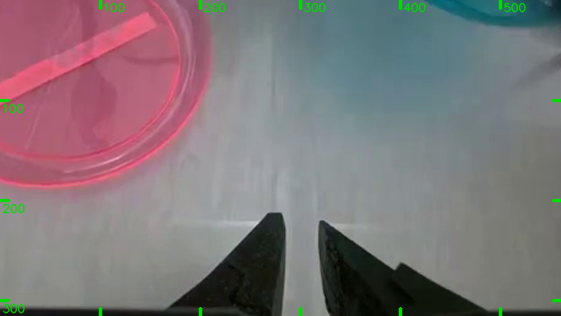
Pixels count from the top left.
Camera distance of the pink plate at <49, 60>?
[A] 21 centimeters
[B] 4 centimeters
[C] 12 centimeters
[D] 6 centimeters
A
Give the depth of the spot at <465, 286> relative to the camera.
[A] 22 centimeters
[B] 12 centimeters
A
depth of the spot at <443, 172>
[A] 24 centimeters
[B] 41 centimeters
A
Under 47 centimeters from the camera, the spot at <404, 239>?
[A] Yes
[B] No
A
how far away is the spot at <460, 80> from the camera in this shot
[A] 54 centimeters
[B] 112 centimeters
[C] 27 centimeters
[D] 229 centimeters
C
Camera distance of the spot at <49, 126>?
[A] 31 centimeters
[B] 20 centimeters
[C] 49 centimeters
B
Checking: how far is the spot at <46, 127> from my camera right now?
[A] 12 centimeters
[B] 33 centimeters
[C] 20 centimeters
C
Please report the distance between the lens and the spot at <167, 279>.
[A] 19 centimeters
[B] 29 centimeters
A
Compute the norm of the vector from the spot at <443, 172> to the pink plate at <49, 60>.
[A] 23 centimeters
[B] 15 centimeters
A
